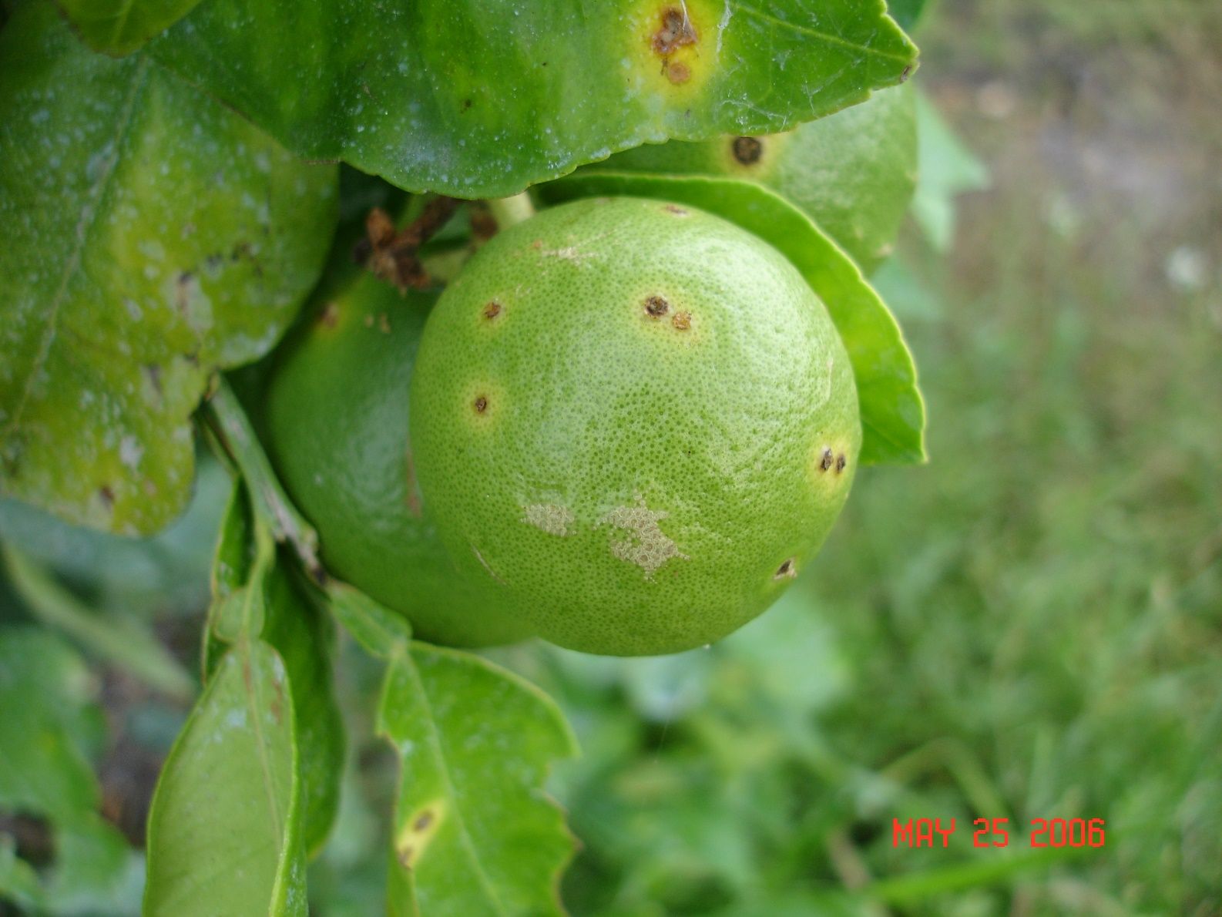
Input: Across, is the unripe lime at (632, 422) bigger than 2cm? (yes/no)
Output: yes
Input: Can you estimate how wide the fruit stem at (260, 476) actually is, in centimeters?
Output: 0.4
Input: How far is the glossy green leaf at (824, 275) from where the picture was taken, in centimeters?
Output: 19.7
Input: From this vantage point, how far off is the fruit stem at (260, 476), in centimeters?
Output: 20.7
